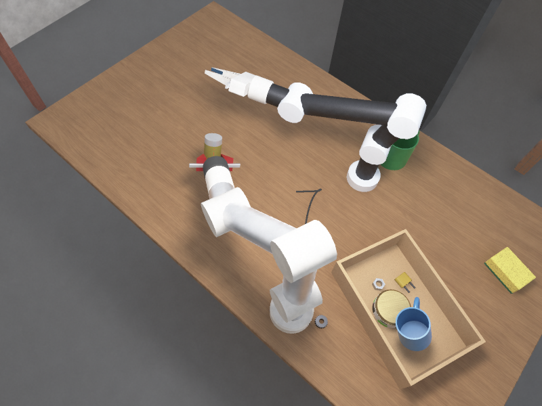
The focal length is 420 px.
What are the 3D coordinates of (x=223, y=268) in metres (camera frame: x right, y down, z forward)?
(-0.119, 0.163, 1.048)

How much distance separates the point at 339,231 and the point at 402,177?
26.2 centimetres

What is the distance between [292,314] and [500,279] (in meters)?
0.57

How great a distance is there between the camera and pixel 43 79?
241.9 cm

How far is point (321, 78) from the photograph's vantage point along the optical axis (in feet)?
4.53

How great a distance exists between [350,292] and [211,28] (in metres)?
1.04

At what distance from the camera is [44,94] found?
7.762 feet

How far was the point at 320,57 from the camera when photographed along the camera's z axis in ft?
8.54

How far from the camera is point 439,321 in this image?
3.295ft

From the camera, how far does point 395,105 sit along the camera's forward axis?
93.3cm

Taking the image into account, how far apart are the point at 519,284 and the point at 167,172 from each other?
94.8 cm

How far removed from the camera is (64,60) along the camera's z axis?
2499 mm

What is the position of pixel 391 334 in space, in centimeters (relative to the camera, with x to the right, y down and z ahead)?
(28.1, 30.7, 98.4)

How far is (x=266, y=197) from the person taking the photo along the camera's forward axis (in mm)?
1153

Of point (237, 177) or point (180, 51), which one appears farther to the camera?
point (180, 51)

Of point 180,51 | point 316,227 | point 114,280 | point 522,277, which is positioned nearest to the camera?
point 316,227

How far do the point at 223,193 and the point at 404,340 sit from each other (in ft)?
1.62

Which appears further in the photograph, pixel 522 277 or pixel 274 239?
pixel 522 277

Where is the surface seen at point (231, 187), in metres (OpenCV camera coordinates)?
(-0.086, -0.033, 0.918)

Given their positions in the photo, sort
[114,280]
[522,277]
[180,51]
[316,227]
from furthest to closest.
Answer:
[114,280], [180,51], [522,277], [316,227]

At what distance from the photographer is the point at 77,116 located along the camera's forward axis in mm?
1260

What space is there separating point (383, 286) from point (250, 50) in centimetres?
89.5
